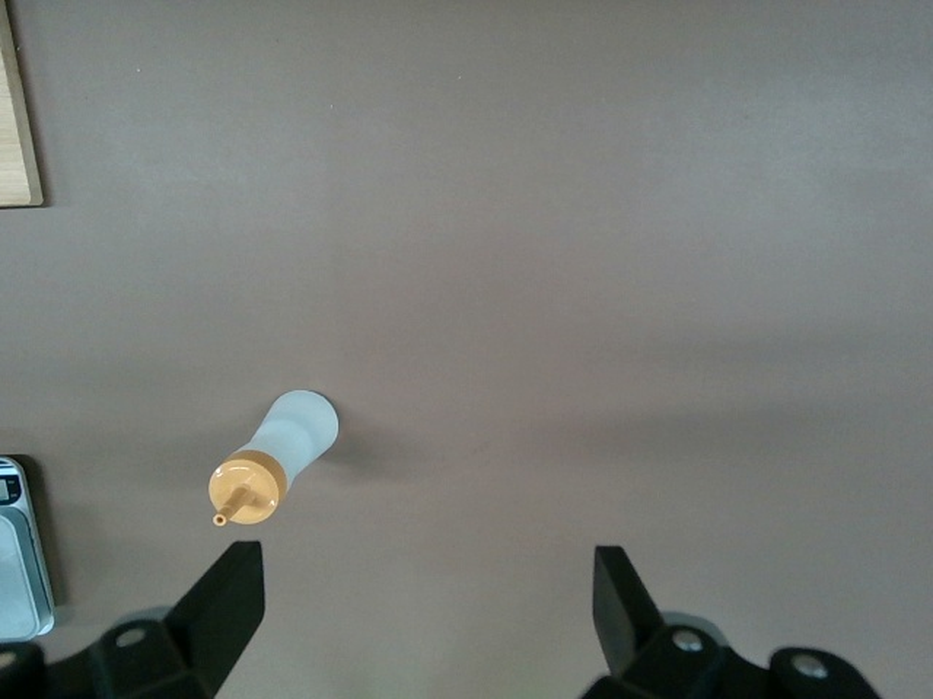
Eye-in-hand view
Input: Depth estimate for the bottle, please.
A. 0.482 metres
B. 0.291 metres
Output: A
Input: How far forward along the gripper's pointing direction does the nozzle located at (x=241, y=495) sit relative to the gripper's fingertips?
A. 0.125 metres
B. 0.066 metres
C. 0.034 metres
D. 0.240 metres
Output: D
Input: How far does the nozzle located at (x=241, y=495) sit to either side of the jaws?
A. 0.154 metres to the right
B. 0.154 metres to the left
Output: B
Input: How far laterally do the gripper fingers have to travel to be aligned with the bottle?
A. 0.135 metres to the left
B. 0.135 metres to the right
Output: A
